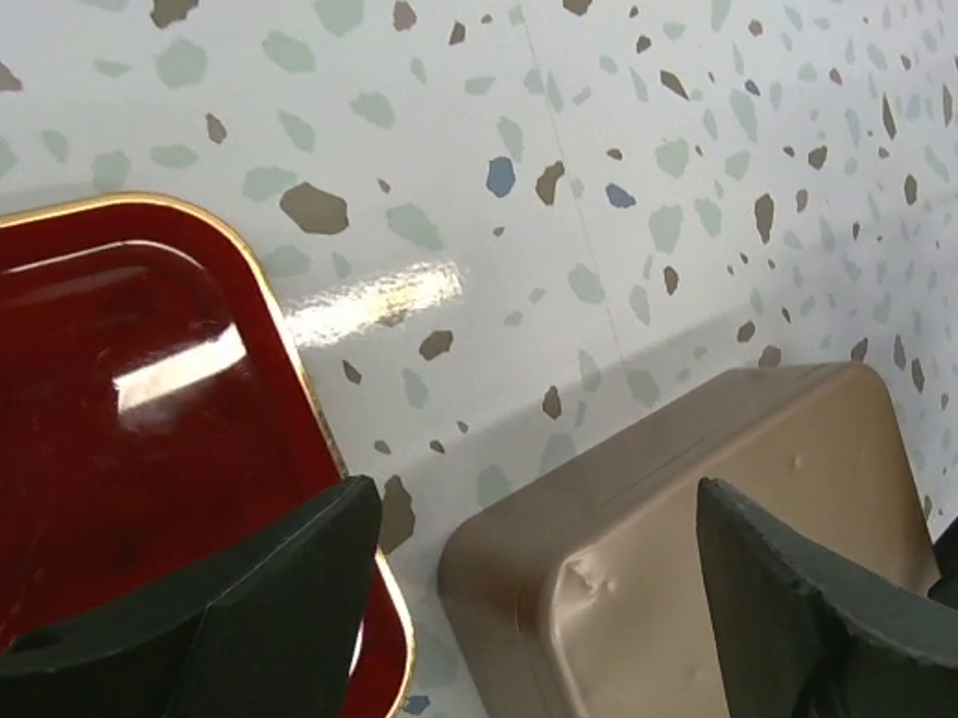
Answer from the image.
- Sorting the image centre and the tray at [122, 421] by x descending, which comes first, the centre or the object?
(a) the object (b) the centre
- (b)
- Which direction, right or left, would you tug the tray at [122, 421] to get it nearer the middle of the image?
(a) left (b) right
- (b)
